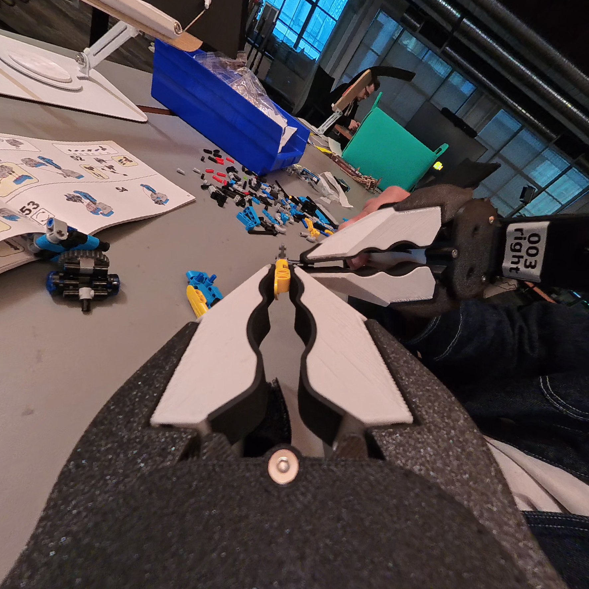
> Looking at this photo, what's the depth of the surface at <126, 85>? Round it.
around 48 centimetres
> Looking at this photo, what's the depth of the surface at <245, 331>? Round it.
around 9 centimetres
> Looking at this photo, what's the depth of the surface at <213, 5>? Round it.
around 39 centimetres
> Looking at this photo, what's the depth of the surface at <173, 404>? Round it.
around 7 centimetres
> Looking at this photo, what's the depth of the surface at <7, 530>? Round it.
around 11 centimetres
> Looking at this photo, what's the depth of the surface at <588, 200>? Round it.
around 506 centimetres
